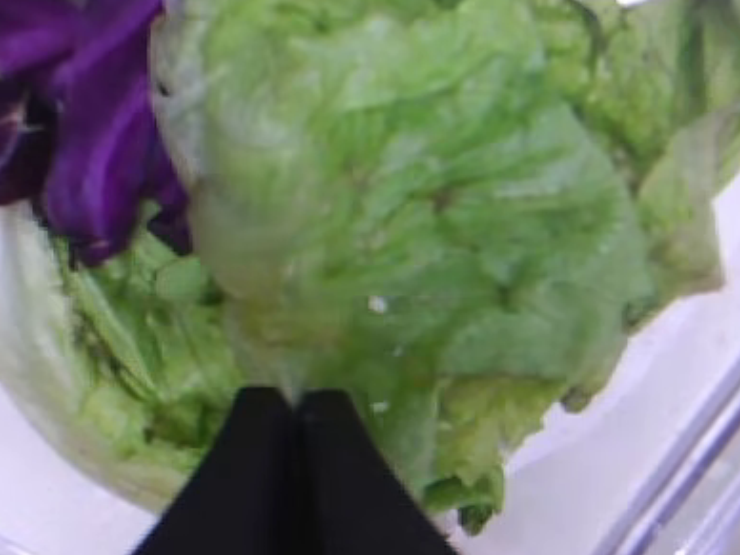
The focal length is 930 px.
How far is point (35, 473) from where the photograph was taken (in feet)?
0.649

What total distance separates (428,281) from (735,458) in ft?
0.272

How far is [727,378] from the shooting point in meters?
0.180

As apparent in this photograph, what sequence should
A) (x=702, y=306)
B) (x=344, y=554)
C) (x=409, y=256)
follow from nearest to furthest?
(x=344, y=554) → (x=409, y=256) → (x=702, y=306)

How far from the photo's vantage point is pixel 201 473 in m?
0.094

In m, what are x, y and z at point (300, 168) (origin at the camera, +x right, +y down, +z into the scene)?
(-0.010, -0.015, 0.127)

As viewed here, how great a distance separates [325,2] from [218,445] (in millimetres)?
72

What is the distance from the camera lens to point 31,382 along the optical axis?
0.164 metres

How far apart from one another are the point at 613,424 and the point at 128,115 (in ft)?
0.354

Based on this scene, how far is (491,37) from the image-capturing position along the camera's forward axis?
132mm

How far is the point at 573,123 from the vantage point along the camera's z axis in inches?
5.30

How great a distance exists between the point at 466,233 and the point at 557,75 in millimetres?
31

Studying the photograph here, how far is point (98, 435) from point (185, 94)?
68 mm

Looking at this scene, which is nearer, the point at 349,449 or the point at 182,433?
the point at 349,449

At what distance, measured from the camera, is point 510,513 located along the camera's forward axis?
19.3 cm

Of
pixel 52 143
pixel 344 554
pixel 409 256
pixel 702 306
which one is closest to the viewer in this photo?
pixel 344 554

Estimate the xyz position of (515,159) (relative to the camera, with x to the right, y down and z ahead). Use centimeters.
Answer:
(2.1, -1.7, 13.3)

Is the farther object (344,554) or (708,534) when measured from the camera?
(708,534)

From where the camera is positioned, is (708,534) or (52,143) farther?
(708,534)

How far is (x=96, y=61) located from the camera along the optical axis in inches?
6.06

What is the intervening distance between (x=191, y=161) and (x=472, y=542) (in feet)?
0.344

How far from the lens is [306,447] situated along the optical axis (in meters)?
0.102

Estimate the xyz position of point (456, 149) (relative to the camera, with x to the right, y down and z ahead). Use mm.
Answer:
(12, -18, 132)
